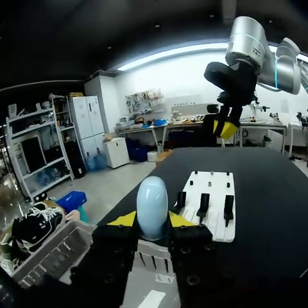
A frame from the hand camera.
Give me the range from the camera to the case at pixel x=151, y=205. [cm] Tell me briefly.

The estimated depth of the case at pixel x=151, y=205 from the camera is 9.1 centimetres.

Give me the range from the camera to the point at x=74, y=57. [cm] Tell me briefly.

The estimated depth of the point at x=74, y=57 from the camera is 242.2 centimetres.

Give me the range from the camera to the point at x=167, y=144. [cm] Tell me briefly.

The estimated depth of the point at x=167, y=144 from the camera is 306.0 centimetres.

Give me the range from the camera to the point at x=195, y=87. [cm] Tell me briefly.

The estimated depth of the point at x=195, y=87 from the camera is 283.0 centimetres.

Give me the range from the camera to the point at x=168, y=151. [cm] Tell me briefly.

The estimated depth of the point at x=168, y=151 from the camera is 286.7 centimetres.

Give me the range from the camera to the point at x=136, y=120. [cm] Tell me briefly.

The estimated depth of the point at x=136, y=120 from the camera is 362.5 centimetres.

